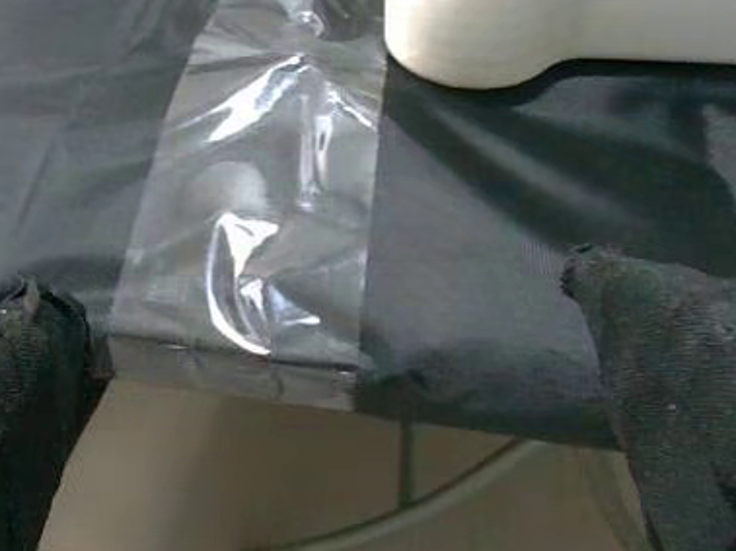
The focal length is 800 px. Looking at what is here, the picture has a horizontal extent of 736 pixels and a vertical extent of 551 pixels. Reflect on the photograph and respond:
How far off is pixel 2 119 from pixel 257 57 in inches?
3.46

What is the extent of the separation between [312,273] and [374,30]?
0.118 metres

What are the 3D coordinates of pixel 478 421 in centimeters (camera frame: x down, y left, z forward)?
(3.5, -2.5, 19.8)

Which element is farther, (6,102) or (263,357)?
(6,102)

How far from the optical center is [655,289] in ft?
0.297

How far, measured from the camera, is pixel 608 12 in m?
0.253

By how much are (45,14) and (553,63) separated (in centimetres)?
18.8

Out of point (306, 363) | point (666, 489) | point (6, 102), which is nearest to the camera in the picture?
point (666, 489)

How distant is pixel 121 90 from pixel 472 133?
116 millimetres

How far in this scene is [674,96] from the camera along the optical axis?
266 mm

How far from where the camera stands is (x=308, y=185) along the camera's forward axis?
0.753 ft

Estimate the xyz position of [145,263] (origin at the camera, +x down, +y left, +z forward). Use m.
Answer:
(-0.003, 0.060, 0.208)

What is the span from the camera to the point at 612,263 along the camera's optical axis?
0.334 feet

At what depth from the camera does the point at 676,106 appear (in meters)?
0.262

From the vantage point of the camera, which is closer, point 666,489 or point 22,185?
point 666,489

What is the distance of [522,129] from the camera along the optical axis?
0.250 m

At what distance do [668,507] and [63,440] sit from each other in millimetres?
66

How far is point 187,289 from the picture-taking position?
202 millimetres

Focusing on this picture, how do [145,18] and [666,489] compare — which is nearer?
[666,489]

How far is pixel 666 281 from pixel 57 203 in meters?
0.181

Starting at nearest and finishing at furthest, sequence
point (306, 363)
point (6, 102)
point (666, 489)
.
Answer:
point (666, 489) → point (306, 363) → point (6, 102)

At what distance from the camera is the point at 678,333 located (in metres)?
0.085

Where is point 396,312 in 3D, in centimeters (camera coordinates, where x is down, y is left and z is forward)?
(0.9, -0.6, 20.2)
